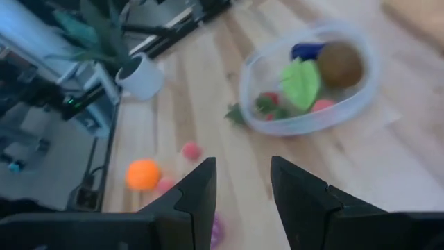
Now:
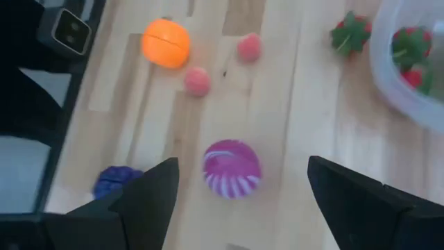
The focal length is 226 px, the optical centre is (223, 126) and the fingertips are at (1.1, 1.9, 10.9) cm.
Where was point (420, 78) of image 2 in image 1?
[275, 114]
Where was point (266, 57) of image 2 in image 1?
[204, 150]
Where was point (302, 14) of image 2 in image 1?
[215, 118]
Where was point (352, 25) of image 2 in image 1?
[235, 108]
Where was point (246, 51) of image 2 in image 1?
[189, 151]
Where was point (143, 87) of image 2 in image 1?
[138, 204]
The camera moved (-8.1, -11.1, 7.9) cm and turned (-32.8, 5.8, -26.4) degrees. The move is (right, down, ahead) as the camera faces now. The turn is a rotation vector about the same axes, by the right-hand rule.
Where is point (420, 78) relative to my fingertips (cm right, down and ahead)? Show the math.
In image 1: (275, 114)
Lens distortion: small
Corrected for the turn = (275, 114) rotated by (32.8, -5.8, 26.4) degrees = (292, -3)
Shift in x = 292 - 420 = -128 px
Pixels from centre = 292 - 223 = 69 px
Depth = (focal length * move right - pixels from centre * move ahead) / shift = (226 * (-8.1) - 69 * 7.9) / (-128) = (-1830.6 - 545.1) / (-128) = -2375.7 / (-128) = 18.6 cm
Right of the camera ~ 16.4 cm
Down from the camera ~ -4.0 cm
From the fingertips = (right, down, depth) - fingertips = (16.4, -4.0, 18.6) - (1.1, 1.9, 10.9) = (15.3, -5.9, 7.7) cm
Is that point where the fingertips would close? no
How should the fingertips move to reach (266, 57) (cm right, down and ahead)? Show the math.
In image 1: (204, 150)
Lens distortion: small
Corrected for the turn = (204, 150) rotated by (32.8, -5.8, 26.4) degrees = (200, -3)
Shift in x = 200 - 266 = -66 px
Pixels from centre = 200 - 223 = -23 px
Depth = (focal length * move right - pixels from centre * move ahead) / shift = (226 * (-8.1) - (-23) * 7.9) / (-66) = (-1830.6 - (-181.7)) / (-66) = -1648.9 / (-66) = 25.0 cm
Right of the camera = (x - centre x) * depth / focal length = (266 - 223) * 25.0 / 226 = 4.8 cm
Down from the camera = (y - centre y) * depth / focal length = (57 - 126) * 25.0 / 226 = -7.6 cm
From the fingertips = (right, down, depth) - fingertips = (4.8, -7.6, 25.0) - (1.1, 1.9, 10.9) = (3.7, -9.5, 14.1) cm
Is that point where the fingertips would close? no
